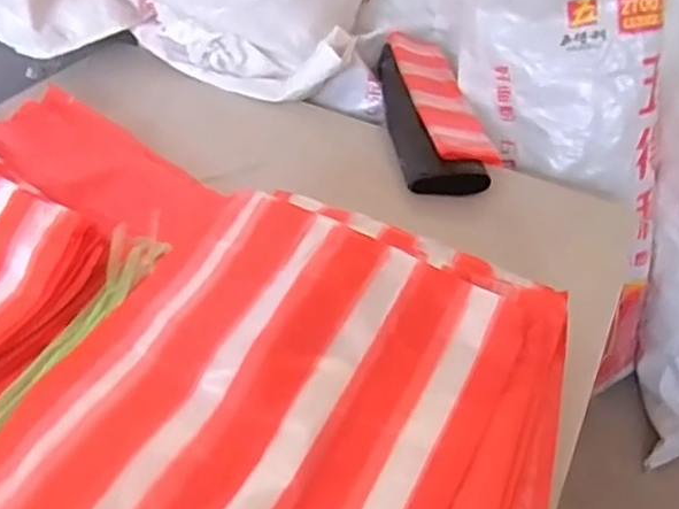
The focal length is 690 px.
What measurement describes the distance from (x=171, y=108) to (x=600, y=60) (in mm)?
545

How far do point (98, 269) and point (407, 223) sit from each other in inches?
13.49

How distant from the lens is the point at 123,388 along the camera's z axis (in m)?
0.51

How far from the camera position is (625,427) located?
3.534 feet

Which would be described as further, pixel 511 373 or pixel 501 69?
pixel 501 69

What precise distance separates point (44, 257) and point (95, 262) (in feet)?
0.14

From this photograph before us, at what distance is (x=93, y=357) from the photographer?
0.53 m

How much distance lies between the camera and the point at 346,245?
555 millimetres

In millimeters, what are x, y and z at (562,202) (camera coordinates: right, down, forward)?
(257, -60, 796)

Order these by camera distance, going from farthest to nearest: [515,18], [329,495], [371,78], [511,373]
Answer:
[371,78]
[515,18]
[511,373]
[329,495]

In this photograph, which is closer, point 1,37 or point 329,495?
point 329,495

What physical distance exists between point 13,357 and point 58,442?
110 millimetres

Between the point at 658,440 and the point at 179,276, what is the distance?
80.1 cm

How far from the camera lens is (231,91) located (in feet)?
3.06

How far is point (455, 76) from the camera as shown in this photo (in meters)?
0.91

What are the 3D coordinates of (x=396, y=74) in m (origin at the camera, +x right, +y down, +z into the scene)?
(0.076, -0.238, 0.911)

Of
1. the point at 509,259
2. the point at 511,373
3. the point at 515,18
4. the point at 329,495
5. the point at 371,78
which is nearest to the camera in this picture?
the point at 329,495

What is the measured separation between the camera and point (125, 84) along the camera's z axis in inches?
37.12

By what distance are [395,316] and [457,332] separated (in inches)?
1.96

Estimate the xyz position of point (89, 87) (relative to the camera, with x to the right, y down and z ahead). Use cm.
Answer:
(-33.9, -22.6, 93.5)

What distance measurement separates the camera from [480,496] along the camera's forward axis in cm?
46.3

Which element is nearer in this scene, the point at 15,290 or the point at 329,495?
the point at 329,495

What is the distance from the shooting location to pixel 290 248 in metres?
0.57
